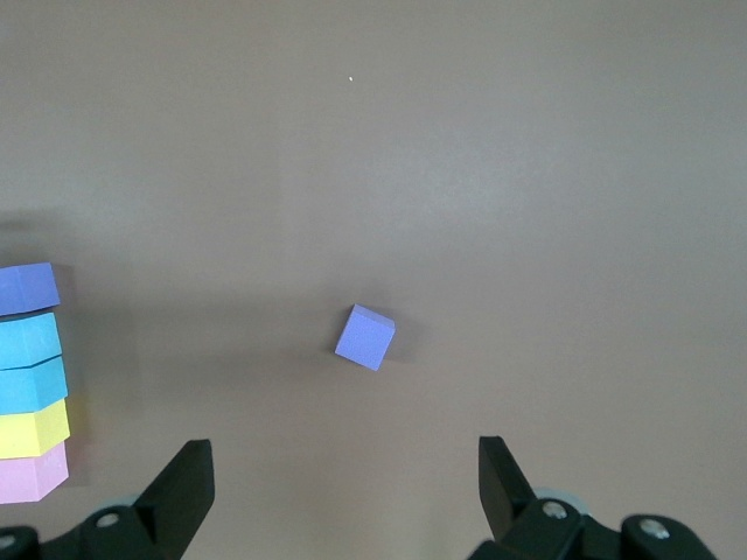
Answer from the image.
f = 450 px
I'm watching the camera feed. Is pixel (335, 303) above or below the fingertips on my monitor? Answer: Above
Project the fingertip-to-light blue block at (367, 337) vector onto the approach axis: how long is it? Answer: 0.41 m
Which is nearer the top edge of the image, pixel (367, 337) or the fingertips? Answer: Pixel (367, 337)
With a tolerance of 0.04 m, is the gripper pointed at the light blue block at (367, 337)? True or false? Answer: False
